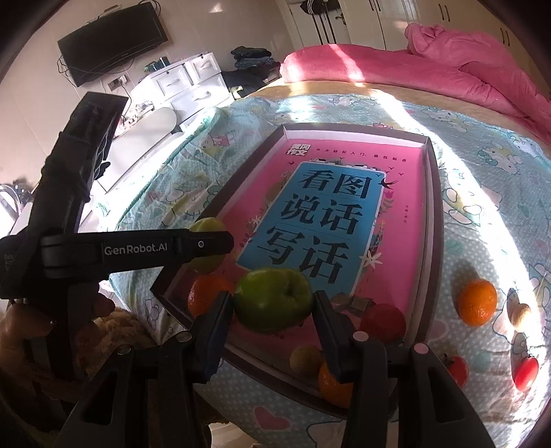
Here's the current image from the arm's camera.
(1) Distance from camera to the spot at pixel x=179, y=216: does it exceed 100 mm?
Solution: yes
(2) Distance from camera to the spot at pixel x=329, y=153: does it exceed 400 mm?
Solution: no
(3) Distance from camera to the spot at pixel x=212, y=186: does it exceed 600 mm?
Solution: no
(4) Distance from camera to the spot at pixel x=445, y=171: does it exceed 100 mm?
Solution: yes
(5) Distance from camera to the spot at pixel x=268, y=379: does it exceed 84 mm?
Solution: yes
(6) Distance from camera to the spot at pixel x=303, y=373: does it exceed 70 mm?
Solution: yes
